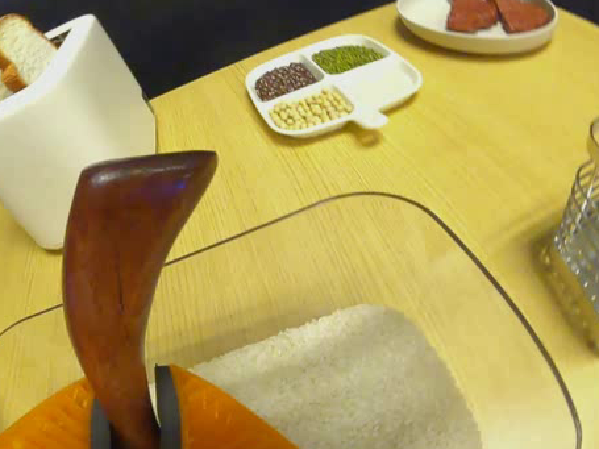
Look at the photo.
Say which is more distant from the camera: the wooden spoon at column 119, row 282 or the spot at column 348, row 88. The spot at column 348, row 88
Estimate depth: the spot at column 258, row 202. 34.8cm
Is the spot at column 115, row 373 at less than 7cm from the camera? Write 1 for yes and 0 for no. 0
Work out how far the spot at column 80, row 256 is from the camera's viewpoint. 8.1cm
